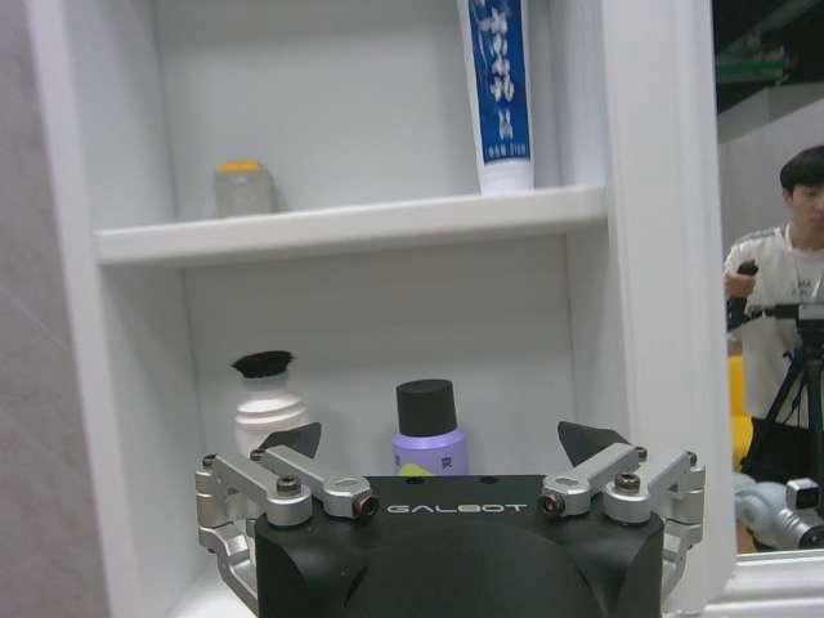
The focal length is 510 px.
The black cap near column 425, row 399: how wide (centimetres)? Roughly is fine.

approx. 3 centimeters

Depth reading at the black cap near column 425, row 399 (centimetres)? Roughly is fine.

approx. 29 centimeters

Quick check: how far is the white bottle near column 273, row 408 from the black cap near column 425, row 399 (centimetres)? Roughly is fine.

approx. 8 centimeters

